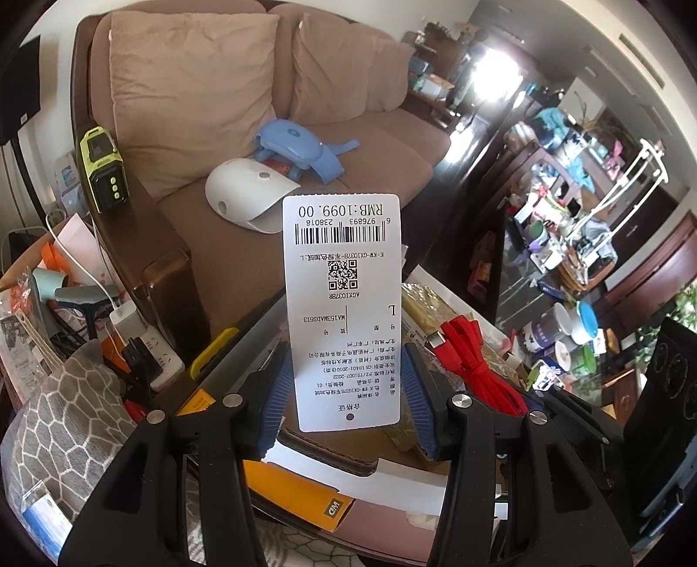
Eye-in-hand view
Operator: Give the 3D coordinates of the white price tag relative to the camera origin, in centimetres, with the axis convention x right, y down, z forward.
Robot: (-0.1, 1.1, 11.2)
